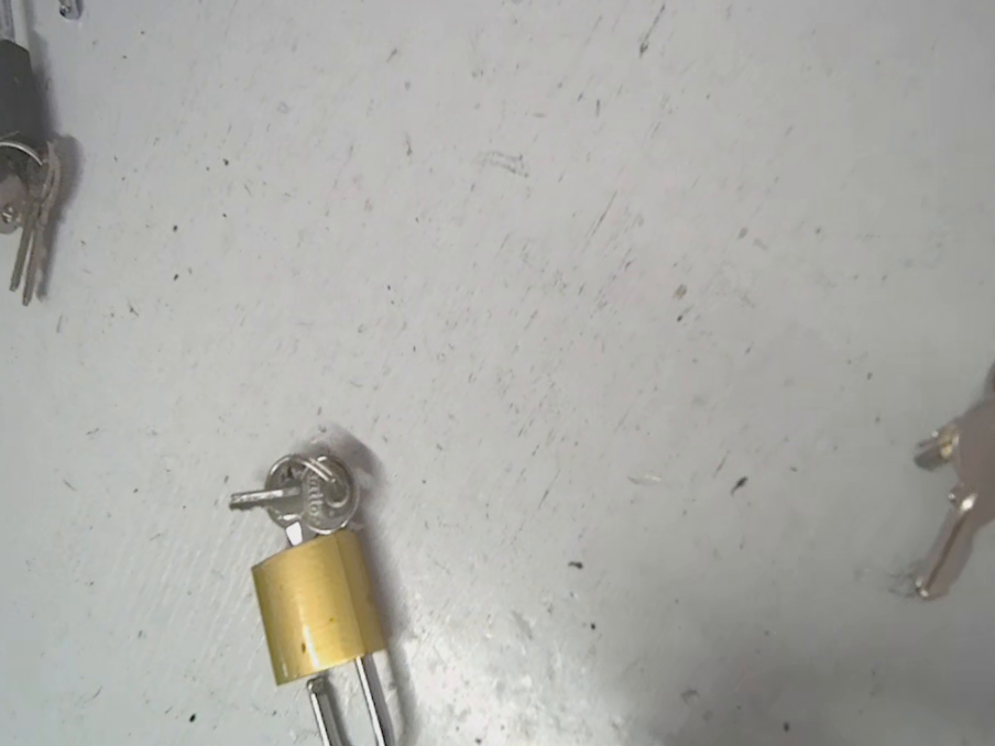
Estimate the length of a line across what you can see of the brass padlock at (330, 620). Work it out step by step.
True span ≈ 2.4 cm
Opposite edges: (265, 637), (375, 609)
Span in pixels = √((375 − 265)² + (637 − 609)²) = 114 px
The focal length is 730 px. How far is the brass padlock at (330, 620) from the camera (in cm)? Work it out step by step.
Depth = focal length × true span / span in pixels = 730 × 2.4 / 114 = 15.4 cm
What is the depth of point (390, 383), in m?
0.15
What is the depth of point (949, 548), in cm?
10.9
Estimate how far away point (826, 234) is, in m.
0.12
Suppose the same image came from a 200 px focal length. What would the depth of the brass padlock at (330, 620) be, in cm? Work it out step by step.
Depth = focal length × true span / span in pixels = 200 × 2.4 / 114 = 4.2 cm
